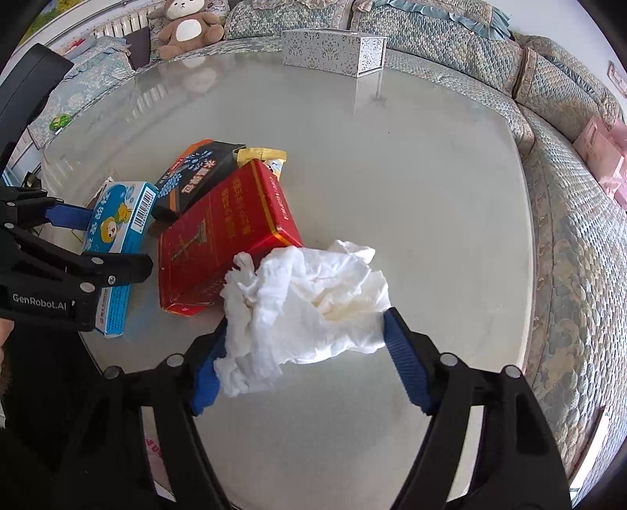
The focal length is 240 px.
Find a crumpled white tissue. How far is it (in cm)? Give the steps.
Pixel: (309, 297)
Edges: (291, 246), (306, 364)
Size in the image = sqrt((306 - 291)**2 + (364 - 246)**2) = 119 px
Physical size ~ 5.2 cm
Depth = focal length * physical size / size in the image = 240 * 5.2 / 119 = 10.5 cm
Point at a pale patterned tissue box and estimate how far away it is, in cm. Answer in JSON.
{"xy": [333, 49], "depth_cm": 32.1}
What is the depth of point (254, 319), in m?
0.087
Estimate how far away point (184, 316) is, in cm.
13.7
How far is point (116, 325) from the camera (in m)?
0.117
